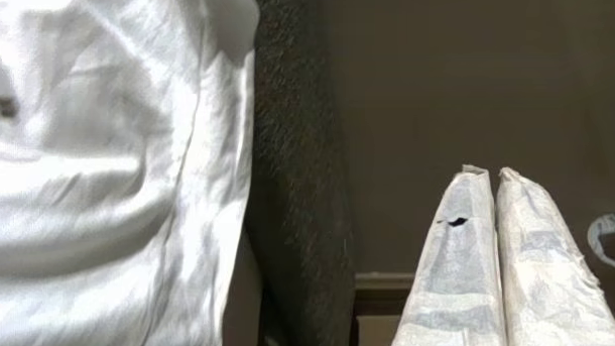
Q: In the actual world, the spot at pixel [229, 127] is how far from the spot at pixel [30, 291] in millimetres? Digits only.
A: 142
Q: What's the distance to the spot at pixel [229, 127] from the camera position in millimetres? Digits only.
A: 370
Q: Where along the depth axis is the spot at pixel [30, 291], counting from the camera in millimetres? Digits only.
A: 261
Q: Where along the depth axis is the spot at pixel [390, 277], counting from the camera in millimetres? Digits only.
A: 955
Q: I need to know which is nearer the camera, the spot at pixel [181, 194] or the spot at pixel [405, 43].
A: spot at pixel [181, 194]
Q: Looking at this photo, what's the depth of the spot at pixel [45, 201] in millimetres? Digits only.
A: 283
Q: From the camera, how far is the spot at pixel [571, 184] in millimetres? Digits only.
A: 796
